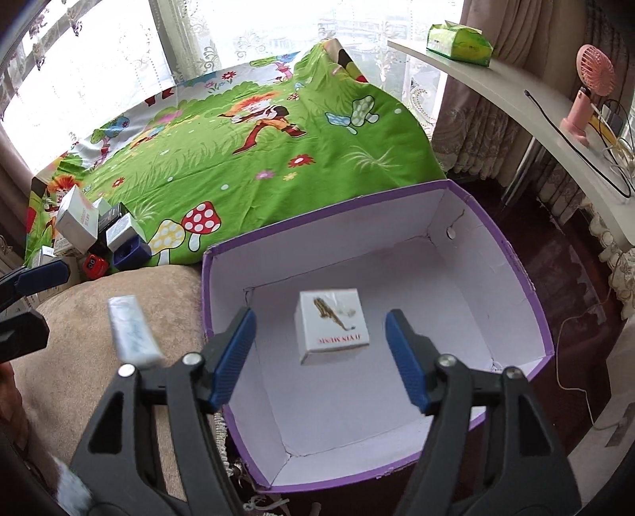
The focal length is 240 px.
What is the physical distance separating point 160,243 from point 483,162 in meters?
1.21

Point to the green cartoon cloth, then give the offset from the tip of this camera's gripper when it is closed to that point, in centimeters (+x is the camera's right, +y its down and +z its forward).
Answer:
(258, 159), offset (-9.1, -16.2, 19.7)

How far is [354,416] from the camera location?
0.23 metres

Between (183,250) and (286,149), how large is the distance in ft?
0.65

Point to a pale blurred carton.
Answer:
(133, 334)

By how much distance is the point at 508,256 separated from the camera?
207mm

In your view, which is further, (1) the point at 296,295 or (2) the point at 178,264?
(1) the point at 296,295

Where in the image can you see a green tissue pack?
(460, 40)

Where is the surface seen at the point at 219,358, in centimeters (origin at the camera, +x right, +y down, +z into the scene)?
(-3.6, 4.0, 7.6)

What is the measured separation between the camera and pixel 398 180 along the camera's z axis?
278mm

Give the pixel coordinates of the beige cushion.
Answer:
[91, 330]

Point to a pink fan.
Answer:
(587,99)

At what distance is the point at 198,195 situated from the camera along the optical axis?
29.9cm

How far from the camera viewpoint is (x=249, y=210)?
269 mm

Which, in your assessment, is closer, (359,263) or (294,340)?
(294,340)

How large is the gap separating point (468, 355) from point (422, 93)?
3.037ft

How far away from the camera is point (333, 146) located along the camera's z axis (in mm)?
312

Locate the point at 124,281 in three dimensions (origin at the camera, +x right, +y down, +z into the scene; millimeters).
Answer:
(-201, 36, 187)

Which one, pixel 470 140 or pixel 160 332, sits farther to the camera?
pixel 470 140

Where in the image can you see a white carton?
(331, 326)

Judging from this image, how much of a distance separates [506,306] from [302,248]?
25.6 cm

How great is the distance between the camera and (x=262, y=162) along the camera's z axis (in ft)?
1.05

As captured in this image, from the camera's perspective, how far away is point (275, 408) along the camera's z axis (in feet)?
0.79
